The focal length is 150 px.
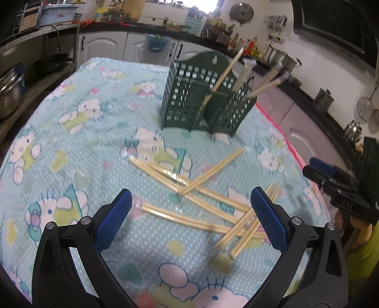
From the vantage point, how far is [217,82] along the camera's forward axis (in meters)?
0.278

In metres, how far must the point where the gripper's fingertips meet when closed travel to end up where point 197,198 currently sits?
0.070

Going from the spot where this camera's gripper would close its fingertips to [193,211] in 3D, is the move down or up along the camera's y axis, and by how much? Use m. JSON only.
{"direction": "down", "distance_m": 0.045}

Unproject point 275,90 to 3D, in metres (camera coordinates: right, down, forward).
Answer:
(0.447, -0.316, 0.611)

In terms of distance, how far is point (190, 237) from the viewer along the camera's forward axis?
153mm

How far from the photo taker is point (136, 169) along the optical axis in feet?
0.641

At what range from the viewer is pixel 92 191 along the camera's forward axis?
0.147 m

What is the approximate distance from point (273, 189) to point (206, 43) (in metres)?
1.171

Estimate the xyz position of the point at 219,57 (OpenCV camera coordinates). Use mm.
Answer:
(64, -194, 256)

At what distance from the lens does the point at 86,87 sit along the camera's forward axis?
0.298m

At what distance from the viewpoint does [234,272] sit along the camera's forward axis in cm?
12.7

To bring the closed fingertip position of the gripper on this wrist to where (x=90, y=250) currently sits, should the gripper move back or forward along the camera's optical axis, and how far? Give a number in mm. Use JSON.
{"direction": "back", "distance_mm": 88}

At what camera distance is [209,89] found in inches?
9.33

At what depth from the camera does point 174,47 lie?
0.929m

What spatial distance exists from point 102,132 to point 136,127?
0.063 m

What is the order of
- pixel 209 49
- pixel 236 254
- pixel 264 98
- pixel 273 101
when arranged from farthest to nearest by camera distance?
pixel 209 49 > pixel 264 98 > pixel 273 101 > pixel 236 254

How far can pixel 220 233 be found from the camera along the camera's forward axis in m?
0.166

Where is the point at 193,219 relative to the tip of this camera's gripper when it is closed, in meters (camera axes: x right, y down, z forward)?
(0.006, 0.052, 0.040)

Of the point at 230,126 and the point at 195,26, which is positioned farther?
the point at 195,26

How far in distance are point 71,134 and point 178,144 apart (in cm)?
19.7

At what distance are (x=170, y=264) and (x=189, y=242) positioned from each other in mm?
36

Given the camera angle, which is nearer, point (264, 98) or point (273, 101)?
point (273, 101)

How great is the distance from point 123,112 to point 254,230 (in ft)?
1.033

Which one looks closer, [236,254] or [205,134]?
[236,254]

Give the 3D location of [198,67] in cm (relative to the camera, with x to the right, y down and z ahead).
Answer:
(1.9, -17.1, 26.5)

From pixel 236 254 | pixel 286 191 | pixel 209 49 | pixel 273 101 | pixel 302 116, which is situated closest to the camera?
pixel 236 254

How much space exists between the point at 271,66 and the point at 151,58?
0.876 meters
